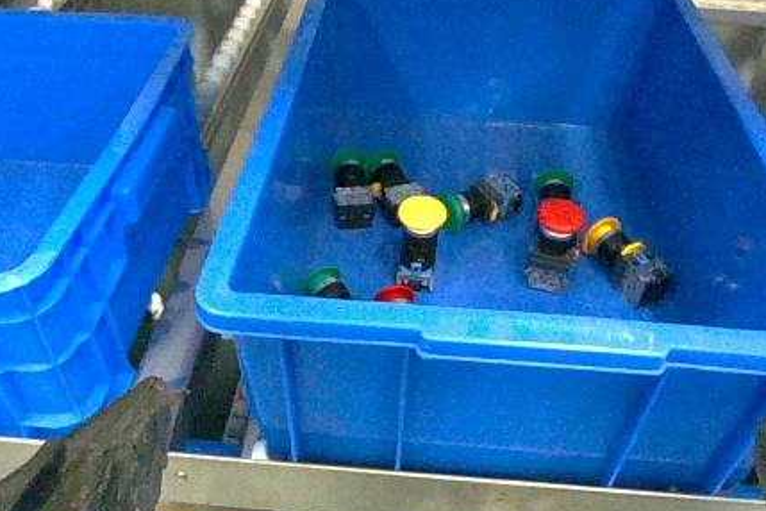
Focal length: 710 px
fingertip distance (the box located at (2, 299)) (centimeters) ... 34.0
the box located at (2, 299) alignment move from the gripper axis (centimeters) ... 21.2 to the left, 13.6 down
